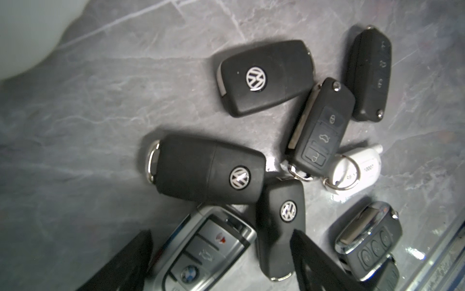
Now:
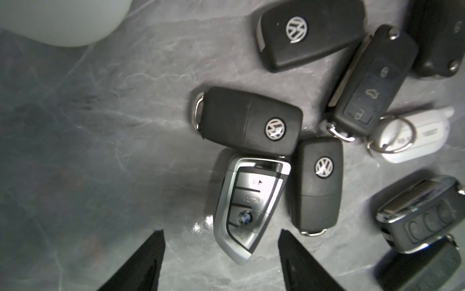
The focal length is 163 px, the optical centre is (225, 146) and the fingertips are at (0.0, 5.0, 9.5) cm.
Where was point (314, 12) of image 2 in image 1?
[271, 63]
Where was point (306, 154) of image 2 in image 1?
[271, 200]
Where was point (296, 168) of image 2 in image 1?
[262, 213]
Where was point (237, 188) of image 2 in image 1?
[199, 237]
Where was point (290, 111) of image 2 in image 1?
[254, 158]
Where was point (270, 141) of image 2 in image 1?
[235, 191]
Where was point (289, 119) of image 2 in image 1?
[253, 166]
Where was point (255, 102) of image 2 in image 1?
[218, 151]
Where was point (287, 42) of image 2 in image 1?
[247, 90]
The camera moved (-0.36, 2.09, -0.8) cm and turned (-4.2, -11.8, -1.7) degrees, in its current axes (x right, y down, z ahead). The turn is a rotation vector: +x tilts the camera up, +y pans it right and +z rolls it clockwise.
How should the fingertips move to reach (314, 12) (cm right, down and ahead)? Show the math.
In image 1: (271, 63)
Lens distortion: small
With the camera's turn undone = (271, 63) rotated by (4.2, 11.8, 1.7) degrees = (316, 41)
Disparity in y = 41 - 12 = 29 px
Pixels from centre = 41 - 146 = -105 px
Depth = (focal length · move down - pixels from centre · move ahead) / disparity = (163 · 2.09 - (-105) · (-0.8)) / 29 = (340.67 - 84) / 29 = 256.67 / 29 = 8.9 cm
Right of the camera ≈ 4.9 cm
Down from the camera ≈ -6.9 cm
Offset = (right, down, depth) - fingertips = (4.9, -6.9, 8.9) - (0.0, 5.0, 9.5) = (4.9, -11.9, -0.6) cm
Is that point where the fingertips would close? no
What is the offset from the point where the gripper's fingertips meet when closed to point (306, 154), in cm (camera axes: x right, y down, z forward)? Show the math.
In image 1: (271, 200)
Lens distortion: small
With the camera's turn undone = (271, 200) rotated by (4.2, 11.8, 1.7) degrees = (307, 193)
Disparity in y = 193 - 154 = 39 px
Pixels from centre = 193 - 146 = 47 px
Depth = (focal length · move down - pixels from centre · move ahead) / disparity = (163 · 2.09 - 47 · (-0.8)) / 39 = (340.67 - (-37.6)) / 39 = 378.27 / 39 = 9.7 cm
Right of the camera = (x - centre x) · depth / focal length = (306 - 225) · 9.7 / 163 = 4.8 cm
Down from the camera = (y - centre y) · depth / focal length = (154 - 146) · 9.7 / 163 = 0.5 cm
Offset = (right, down, depth) - fingertips = (4.8, 0.5, 9.7) - (0.0, 5.0, 9.5) = (4.8, -4.5, 0.2) cm
Is that point where the fingertips would close? no
